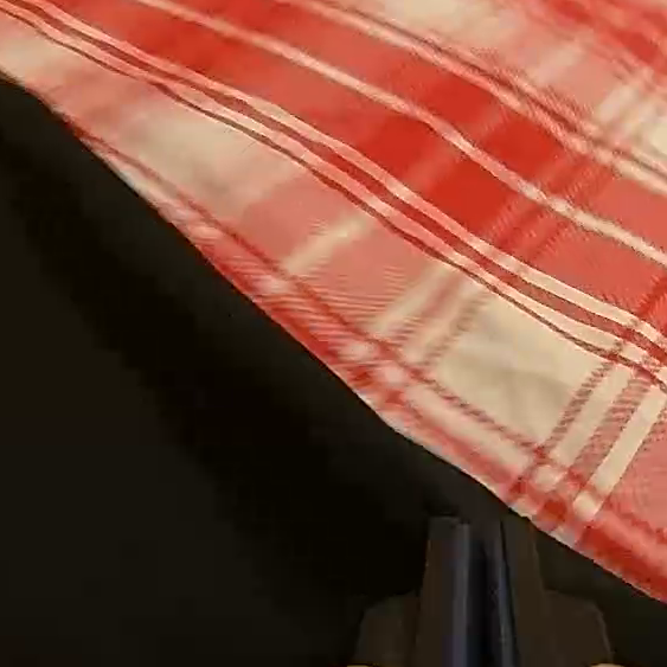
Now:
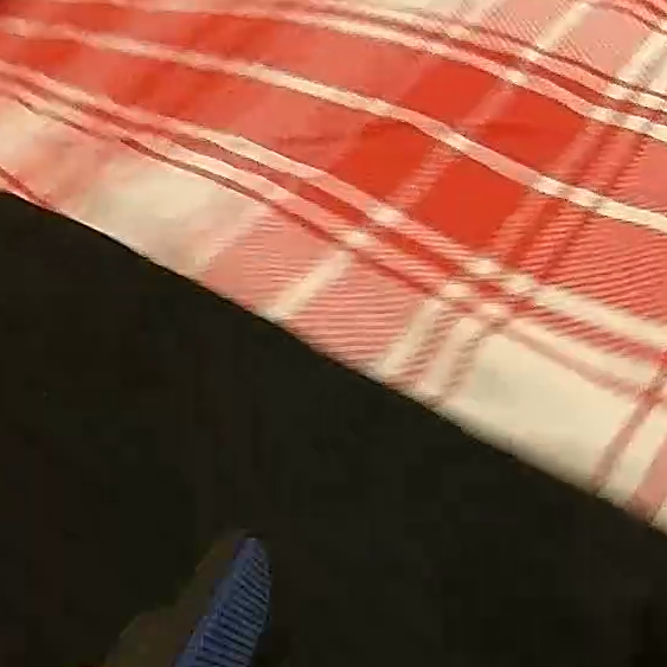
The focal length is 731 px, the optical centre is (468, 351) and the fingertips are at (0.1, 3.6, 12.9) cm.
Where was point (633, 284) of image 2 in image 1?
[598, 276]
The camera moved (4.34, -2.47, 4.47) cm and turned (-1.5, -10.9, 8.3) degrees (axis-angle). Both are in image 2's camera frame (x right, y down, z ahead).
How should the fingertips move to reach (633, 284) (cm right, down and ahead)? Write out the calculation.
Same point in image 1: (598, 276)
Lens distortion: small
Without the rotation = (598, 276) rotated by (1.5, 10.9, -8.3) degrees = (734, 223)
Parallax in x = 734 - 633 = 101 px
Pixels from centre = 734 - 468 = 266 px
Depth = (focal length · move right - pixels from centre · move ahead) / parallax = (731 · 4.34 - 266 · 4.47) / 101 = (3172.54 - 1189.02) / 101 = 1983.52 / 101 = 19.6 cm
Right of the camera = (x - centre x) · depth / focal length = (633 - 468) · 19.6 / 731 = 4.4 cm
Down from the camera = (y - centre y) · depth / focal length = (284 - 351) · 19.6 / 731 = -1.8 cm
Offset = (right, down, depth) - fingertips = (4.4, -1.8, 19.6) - (0.1, 3.6, 12.9) = (4.3, -5.4, 6.7) cm
Between the fingers? no
